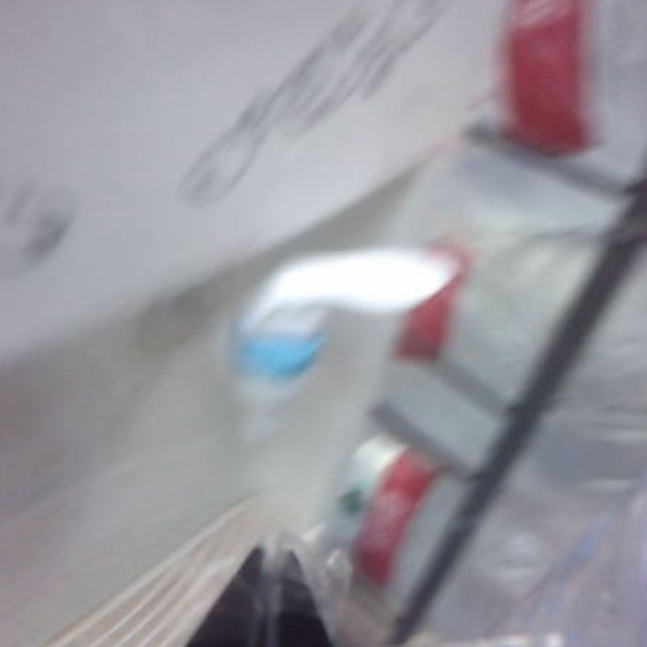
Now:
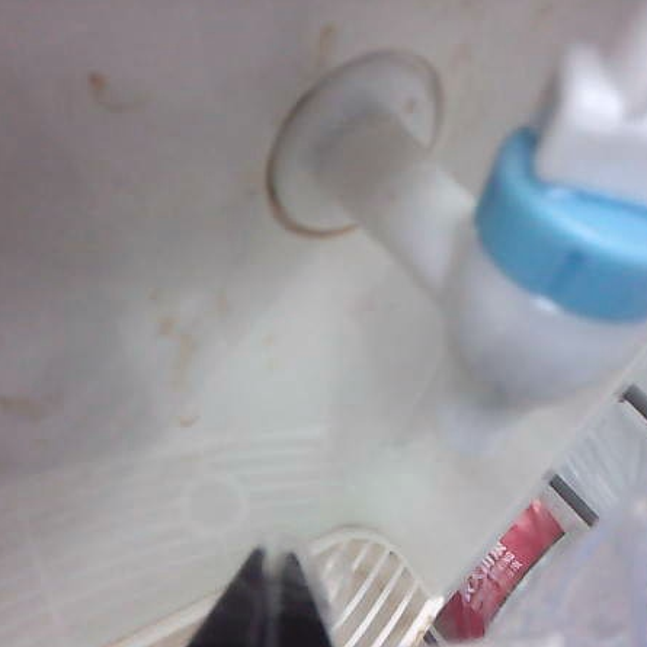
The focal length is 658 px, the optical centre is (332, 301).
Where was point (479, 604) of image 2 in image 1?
[383, 547]
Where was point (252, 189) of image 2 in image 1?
[144, 336]
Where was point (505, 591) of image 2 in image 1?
[400, 531]
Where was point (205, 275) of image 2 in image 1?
[128, 377]
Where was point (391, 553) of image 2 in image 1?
[278, 508]
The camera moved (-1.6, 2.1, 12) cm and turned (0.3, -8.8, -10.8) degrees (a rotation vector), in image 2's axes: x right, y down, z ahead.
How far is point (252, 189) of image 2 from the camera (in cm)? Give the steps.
Same point in image 1: (144, 336)
Lens distortion: small
Corrected for the turn = (144, 336) rotated by (-0.3, 8.8, 10.8) degrees = (246, 313)
Shift in y = 313 - 189 = 124 px
Pixels from centre = 313 - 301 = 12 px
Depth = (focal length * move down - pixels from centre * move ahead) / shift = (658 * 2.1 - 12 * 12) / 124 = (1381.8 - 144) / 124 = 1237.8 / 124 = 10.0 cm
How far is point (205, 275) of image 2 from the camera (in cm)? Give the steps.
Same point in image 1: (128, 377)
Lens distortion: small
Corrected for the turn = (128, 377) rotated by (-0.3, 8.8, 10.8) degrees = (224, 349)
Shift in y = 349 - 275 = 74 px
Pixels from centre = 349 - 301 = 48 px
Depth = (focal length * move down - pixels from centre * move ahead) / shift = (658 * 2.1 - 48 * 12) / 74 = (1381.8 - 576) / 74 = 805.8 / 74 = 10.9 cm
